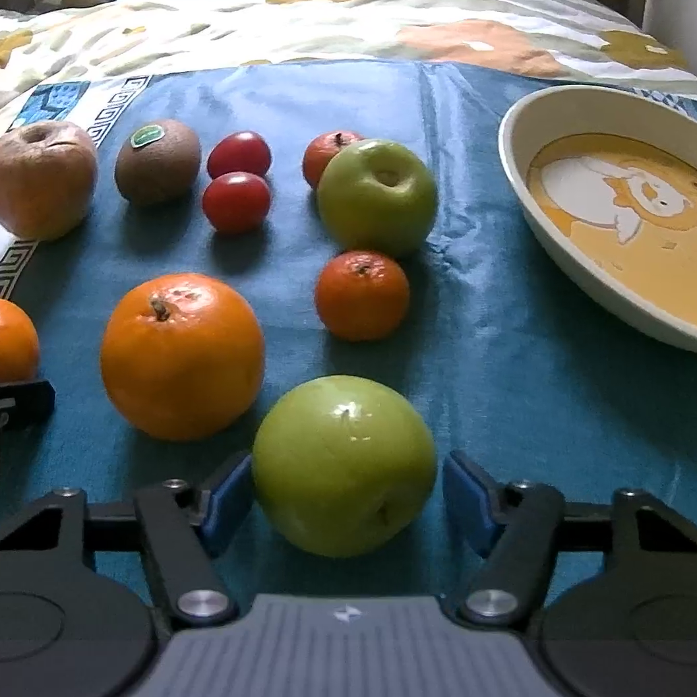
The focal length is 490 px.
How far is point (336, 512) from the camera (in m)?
0.110
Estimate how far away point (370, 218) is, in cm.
19.0
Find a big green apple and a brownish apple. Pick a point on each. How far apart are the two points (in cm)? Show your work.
Big green apple: pixel (344, 452), depth ≈ 11.1 cm
Brownish apple: pixel (40, 172), depth ≈ 20.3 cm
Offset across the image ≈ 18.9 cm
Depth offset = 20.3 - 11.1 = 9.2 cm
Total distance = sqrt(offset across the image^2 + depth offset^2) = sqrt(18.9^2 + 9.2^2) = 21.0 cm
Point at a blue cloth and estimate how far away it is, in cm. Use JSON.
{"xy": [520, 374], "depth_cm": 18.6}
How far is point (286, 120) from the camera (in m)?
0.292
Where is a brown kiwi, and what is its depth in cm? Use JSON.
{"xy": [157, 163], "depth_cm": 22.7}
